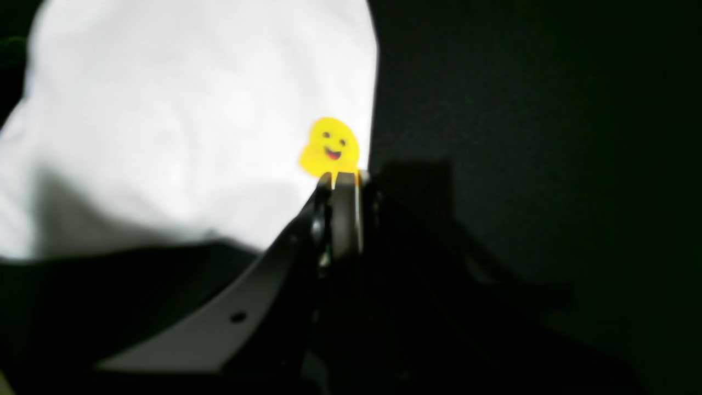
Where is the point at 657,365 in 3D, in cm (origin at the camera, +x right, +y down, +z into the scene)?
(15.1, 8.2, 14.5)

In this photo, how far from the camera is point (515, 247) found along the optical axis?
0.529 feet

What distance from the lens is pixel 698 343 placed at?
5.72 inches

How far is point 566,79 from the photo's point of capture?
181 millimetres

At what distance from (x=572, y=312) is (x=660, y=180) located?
90 millimetres

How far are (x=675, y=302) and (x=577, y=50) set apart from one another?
0.151 metres

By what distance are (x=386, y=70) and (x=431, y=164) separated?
66 mm

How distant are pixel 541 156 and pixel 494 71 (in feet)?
0.196

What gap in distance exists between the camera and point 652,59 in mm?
179

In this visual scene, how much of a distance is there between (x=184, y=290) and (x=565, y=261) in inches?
8.03

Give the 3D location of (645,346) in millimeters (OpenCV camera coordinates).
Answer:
(146, 74, 147)

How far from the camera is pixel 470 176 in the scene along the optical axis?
0.565 feet

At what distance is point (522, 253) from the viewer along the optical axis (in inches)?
6.31

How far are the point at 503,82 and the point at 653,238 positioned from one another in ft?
0.384

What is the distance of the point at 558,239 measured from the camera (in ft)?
0.527

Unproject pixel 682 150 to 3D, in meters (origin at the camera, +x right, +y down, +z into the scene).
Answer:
(0.187, -0.027, 0.167)

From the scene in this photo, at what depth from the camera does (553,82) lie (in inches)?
7.14

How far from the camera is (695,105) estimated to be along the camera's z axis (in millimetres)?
172
